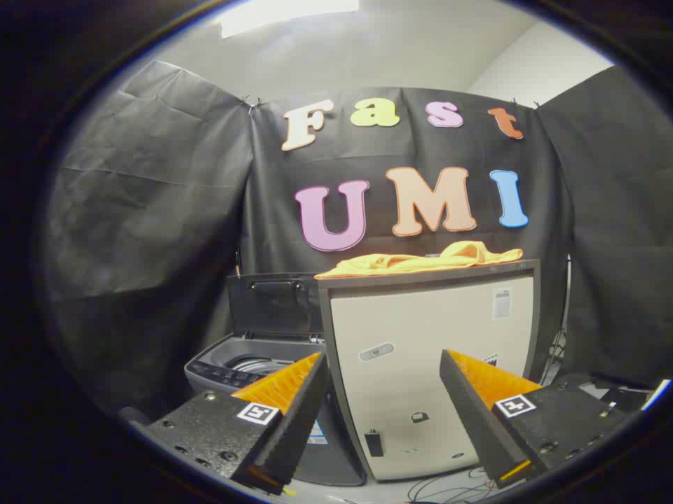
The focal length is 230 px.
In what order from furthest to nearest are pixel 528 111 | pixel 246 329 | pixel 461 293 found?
1. pixel 528 111
2. pixel 246 329
3. pixel 461 293

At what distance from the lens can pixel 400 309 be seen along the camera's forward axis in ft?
1.024

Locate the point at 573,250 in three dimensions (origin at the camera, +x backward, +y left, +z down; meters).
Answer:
(-0.658, -1.111, -0.028)

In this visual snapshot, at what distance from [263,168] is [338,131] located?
1.239ft

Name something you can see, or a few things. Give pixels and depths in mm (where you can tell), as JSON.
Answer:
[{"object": "grey top-loading washing machine", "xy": [240, 367]}, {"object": "tall beige cabinet", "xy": [431, 364], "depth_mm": 302}, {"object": "yellow-orange garment", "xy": [421, 262], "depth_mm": 346}]

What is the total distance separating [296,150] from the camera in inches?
36.57

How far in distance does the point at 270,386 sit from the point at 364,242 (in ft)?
2.549

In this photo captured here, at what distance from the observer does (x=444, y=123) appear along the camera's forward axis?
81.9cm

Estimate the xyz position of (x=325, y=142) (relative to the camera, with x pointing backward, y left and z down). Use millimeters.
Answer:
(-899, 72, -544)

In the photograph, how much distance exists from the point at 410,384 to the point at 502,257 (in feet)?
0.998

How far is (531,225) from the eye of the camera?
0.700 m

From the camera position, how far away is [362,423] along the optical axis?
0.306 metres

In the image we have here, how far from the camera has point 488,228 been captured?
0.745 meters

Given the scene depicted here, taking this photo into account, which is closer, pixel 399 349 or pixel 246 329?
pixel 399 349

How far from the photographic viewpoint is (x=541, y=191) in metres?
0.688

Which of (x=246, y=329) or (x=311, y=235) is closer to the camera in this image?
(x=246, y=329)

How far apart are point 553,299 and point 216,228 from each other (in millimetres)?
1477

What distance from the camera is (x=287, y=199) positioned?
0.930 m
